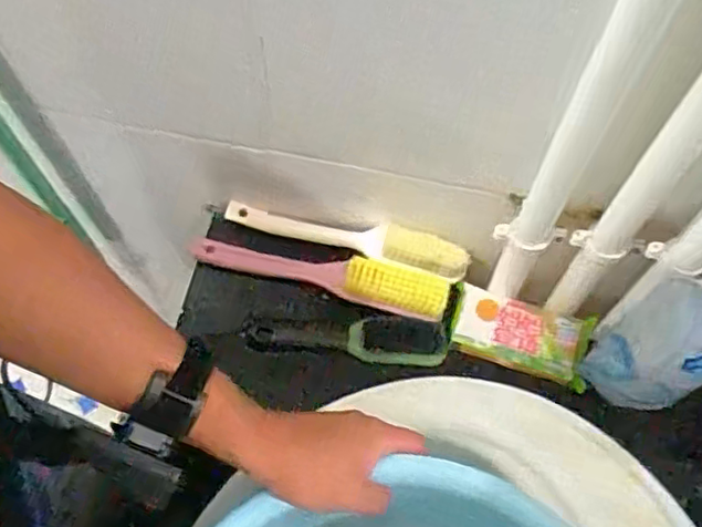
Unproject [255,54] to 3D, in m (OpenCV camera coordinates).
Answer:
(-0.066, -0.143, 0.478)

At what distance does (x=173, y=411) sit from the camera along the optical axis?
0.420 m

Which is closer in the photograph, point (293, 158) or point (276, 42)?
point (276, 42)

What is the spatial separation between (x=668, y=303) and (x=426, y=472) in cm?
19.1

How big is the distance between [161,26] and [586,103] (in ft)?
0.942

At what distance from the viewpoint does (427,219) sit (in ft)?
1.934

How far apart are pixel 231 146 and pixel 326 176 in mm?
81

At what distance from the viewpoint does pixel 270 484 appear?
0.447 m

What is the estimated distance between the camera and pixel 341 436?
1.499ft

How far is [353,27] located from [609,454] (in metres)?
0.372

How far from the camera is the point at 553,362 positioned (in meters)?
0.572

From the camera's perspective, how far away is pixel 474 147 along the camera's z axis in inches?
20.32

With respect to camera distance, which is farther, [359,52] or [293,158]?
[293,158]

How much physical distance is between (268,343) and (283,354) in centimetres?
1.7

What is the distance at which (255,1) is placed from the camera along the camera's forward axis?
0.440 m

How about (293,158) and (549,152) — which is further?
(293,158)

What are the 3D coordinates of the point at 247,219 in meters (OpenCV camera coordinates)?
(-0.096, -0.040, 0.637)

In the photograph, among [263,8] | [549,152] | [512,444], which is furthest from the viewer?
[512,444]

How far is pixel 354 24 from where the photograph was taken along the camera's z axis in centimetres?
45.4

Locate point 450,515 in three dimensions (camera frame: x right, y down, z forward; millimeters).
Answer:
(73, 186, 510)

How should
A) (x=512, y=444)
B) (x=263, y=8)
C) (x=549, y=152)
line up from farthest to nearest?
(x=512, y=444), (x=549, y=152), (x=263, y=8)

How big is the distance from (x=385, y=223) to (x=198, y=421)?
0.855 ft

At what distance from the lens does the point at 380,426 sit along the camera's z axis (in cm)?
47.4
